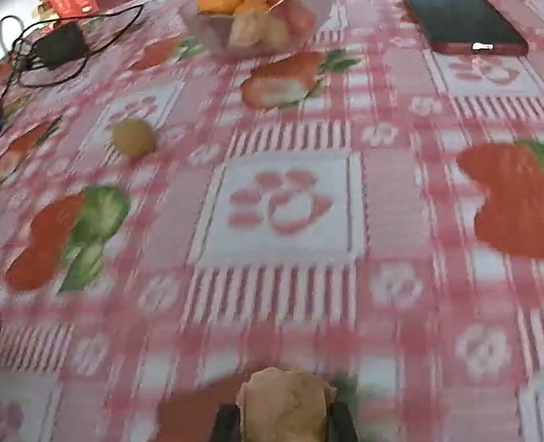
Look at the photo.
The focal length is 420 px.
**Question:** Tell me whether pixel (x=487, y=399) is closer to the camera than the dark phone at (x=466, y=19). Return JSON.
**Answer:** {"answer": true}

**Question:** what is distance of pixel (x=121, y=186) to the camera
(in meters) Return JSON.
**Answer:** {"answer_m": 0.236}

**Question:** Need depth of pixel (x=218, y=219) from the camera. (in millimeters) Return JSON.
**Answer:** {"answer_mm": 191}

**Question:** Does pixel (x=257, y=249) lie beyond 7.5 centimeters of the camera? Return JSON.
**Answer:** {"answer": true}

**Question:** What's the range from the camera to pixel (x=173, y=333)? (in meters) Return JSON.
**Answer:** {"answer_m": 0.154}

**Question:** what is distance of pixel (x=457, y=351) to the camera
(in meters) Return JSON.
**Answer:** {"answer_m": 0.124}

